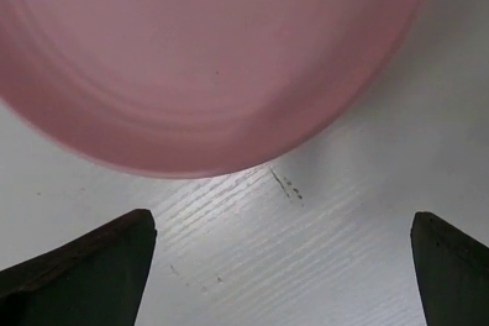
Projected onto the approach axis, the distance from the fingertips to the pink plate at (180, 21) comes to 8.3 cm.
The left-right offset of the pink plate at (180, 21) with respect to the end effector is 4.2 cm to the left.
